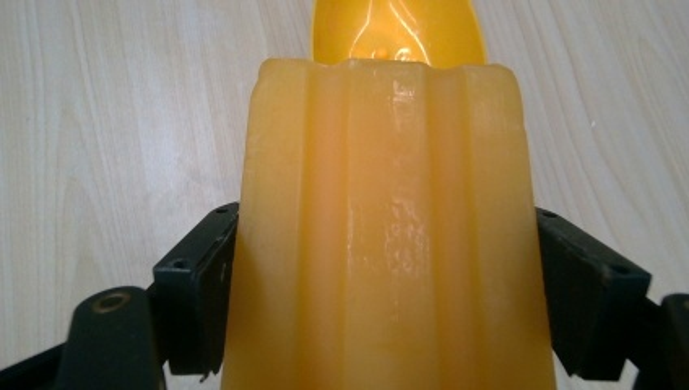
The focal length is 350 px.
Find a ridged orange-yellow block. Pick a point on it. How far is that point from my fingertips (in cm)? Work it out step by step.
Where the fingertips would meet: pixel (371, 215), depth ≈ 11.2 cm
Ridged orange-yellow block: pixel (389, 299), depth ≈ 7.1 cm
Forward = object depth - fingertip depth = 7.1 - 11.2 = -4.1 cm
Right of the fingertips ≈ 0.0 cm
Down from the fingertips ≈ 1.5 cm
Distance = sqrt(forward^2 + right^2 + down^2) = sqrt((-4.1)^2 + 0.0^2 + 1.5^2) = 4.4 cm
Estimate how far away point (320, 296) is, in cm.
7.3
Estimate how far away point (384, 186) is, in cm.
7.6
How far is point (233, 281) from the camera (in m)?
0.074
